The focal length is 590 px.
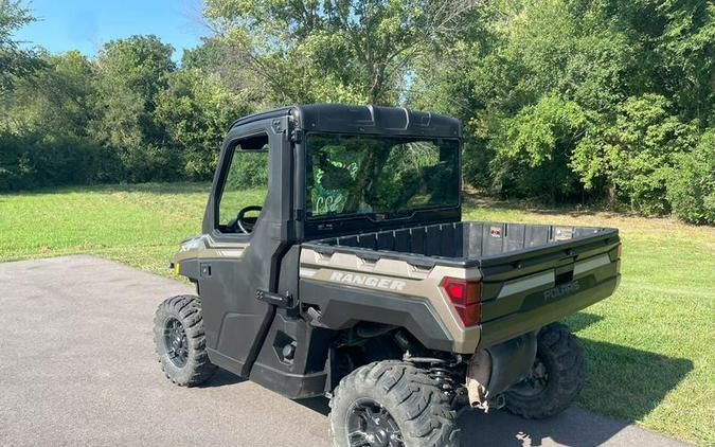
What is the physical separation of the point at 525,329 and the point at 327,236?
141 cm

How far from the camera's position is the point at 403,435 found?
10.3 ft

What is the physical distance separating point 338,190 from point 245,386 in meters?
2.01

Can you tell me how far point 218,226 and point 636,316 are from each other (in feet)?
16.9

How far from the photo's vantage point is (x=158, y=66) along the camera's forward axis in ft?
144

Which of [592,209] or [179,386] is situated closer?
[179,386]

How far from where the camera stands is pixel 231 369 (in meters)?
4.27

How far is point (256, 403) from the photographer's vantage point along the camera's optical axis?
461 centimetres

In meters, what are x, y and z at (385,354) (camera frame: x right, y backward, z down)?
(0.18, -3.87, 0.85)

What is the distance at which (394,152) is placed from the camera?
4.34 meters

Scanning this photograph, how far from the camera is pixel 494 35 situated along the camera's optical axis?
76.1 feet

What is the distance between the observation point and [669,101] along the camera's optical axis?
19812mm

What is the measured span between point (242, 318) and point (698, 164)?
17.8 m

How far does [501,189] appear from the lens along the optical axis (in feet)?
87.8

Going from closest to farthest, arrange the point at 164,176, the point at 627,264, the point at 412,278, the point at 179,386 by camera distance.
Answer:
the point at 412,278
the point at 179,386
the point at 627,264
the point at 164,176

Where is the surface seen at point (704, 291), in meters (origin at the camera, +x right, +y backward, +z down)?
(5.18, -8.85, 1.02)

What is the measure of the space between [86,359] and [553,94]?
19547mm

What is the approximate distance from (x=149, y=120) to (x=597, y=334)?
32.5m

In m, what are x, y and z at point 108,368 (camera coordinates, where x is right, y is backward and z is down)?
(-2.28, -5.43, 1.32)

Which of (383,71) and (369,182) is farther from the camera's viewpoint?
(383,71)

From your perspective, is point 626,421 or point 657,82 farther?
point 657,82

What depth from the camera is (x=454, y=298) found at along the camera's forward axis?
2.87 metres

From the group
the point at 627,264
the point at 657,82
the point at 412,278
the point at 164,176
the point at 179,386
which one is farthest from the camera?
the point at 164,176
